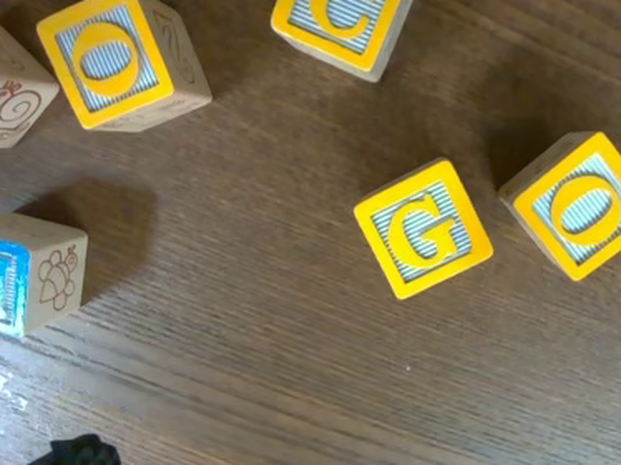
Q: If I crop a thin strip at a time from the left side, which of the cube at (9,259) or the yellow block at (419,220) stays in the picture longer?
A: the yellow block
Q: If the cube at (9,259) is towed to the left on screen, is it being pulled toward the yellow block at (419,220)?
A: no
